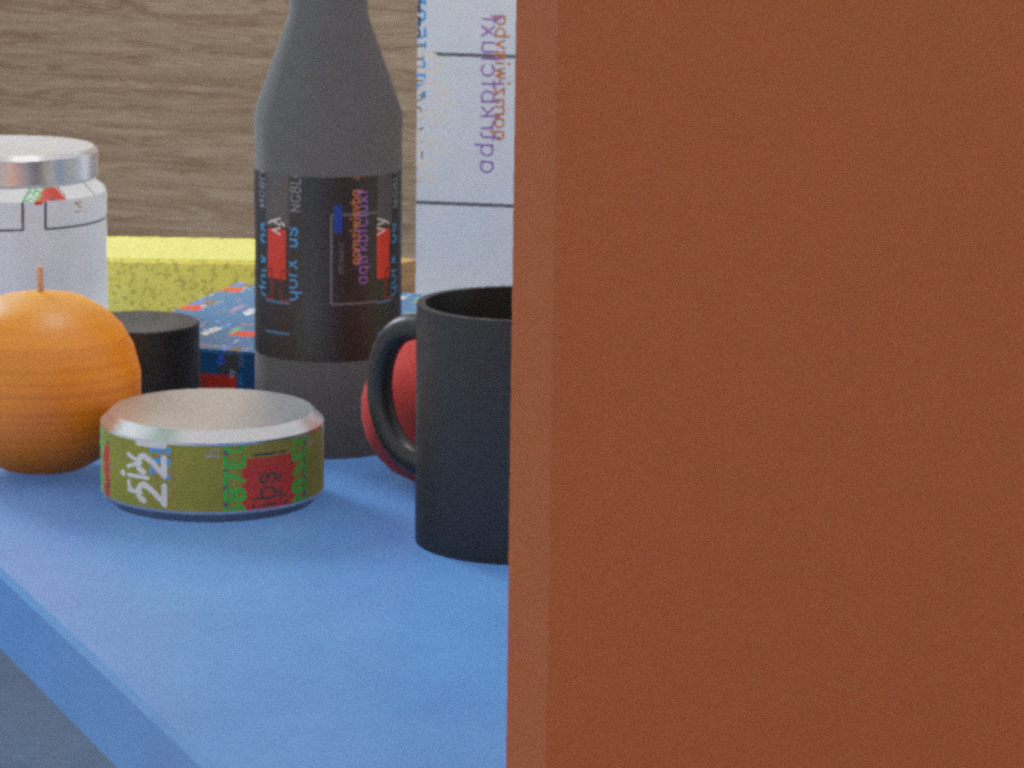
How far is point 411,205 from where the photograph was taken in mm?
4245

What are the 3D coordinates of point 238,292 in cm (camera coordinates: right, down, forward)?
(-13.1, -4.4, 148.5)

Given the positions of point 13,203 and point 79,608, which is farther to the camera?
point 13,203

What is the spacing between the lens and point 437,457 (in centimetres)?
110.2

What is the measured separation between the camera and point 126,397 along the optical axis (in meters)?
1.21

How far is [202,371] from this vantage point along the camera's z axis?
1.35m

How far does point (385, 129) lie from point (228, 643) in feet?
1.01

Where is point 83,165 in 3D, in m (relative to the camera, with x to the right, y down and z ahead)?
(-0.195, -0.099, 1.409)

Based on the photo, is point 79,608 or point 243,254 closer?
point 79,608

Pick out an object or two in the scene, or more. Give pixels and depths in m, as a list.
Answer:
- can [212,455]: 1.142 m

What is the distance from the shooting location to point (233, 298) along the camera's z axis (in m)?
1.47

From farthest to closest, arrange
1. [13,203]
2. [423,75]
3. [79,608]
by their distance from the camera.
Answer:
1. [423,75]
2. [13,203]
3. [79,608]

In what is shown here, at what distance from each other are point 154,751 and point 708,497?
0.33m

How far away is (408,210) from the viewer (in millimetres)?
4248

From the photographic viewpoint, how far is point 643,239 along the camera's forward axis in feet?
2.03

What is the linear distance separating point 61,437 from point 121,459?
0.152 ft

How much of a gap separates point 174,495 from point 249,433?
3.6 centimetres

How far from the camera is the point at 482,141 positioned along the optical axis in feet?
4.88
